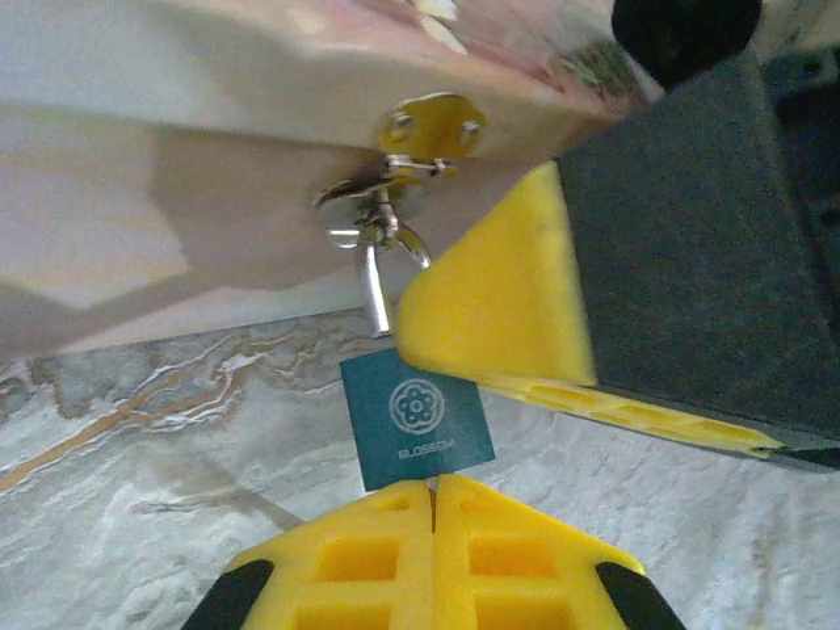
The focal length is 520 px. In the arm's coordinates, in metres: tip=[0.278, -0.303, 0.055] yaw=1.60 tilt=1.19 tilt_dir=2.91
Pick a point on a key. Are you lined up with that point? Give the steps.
Key: at (415, 414)
Where the gripper would land if lowered vertically: (433, 509)
Offset right in the image ≈ -0.010 m
Offset up in the image ≈ 0.013 m
Image right, in the arm's axes = (cos(yaw), sin(yaw)) = (cos(1.60), sin(1.60)) = (-0.029, 1.000)
Image up, in the arm's axes = (-sin(yaw), cos(yaw)) = (-1.000, -0.029)
Move = offset right · image right + offset up · image up = -0.010 · (-0.029, 1.000) + 0.013 · (-1.000, -0.029) = (-0.013, -0.010) m
Goal = tip + move = (0.278, -0.303) + (-0.013, -0.010) = (0.265, -0.313) m
Length of the move = √((-0.013)² + (-0.010)²) = 0.016 m
Lined up (within 0.02 m)? 0.016 < 0.02, so yes
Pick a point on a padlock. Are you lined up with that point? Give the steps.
Padlock: at (377, 226)
Where the gripper would land if lowered vertically: (433, 509)
Offset right in the image ≈ -0.027 m
Offset up in the image ≈ 0.038 m
Image right, in the arm's axes = (cos(yaw), sin(yaw)) = (cos(1.60), sin(1.60)) = (-0.029, 1.000)
Image up, in the arm's axes = (-sin(yaw), cos(yaw)) = (-1.000, -0.029)
Move = offset right · image right + offset up · image up = -0.027 · (-0.029, 1.000) + 0.038 · (-1.000, -0.029) = (-0.037, -0.028) m
Goal = tip + move = (0.278, -0.303) + (-0.037, -0.028) = (0.241, -0.331) m
Length of the move = √((-0.037)² + (-0.028)²) = 0.046 m
Lined up (within 0.02 m)? 0.046 ≥ 0.02, so no
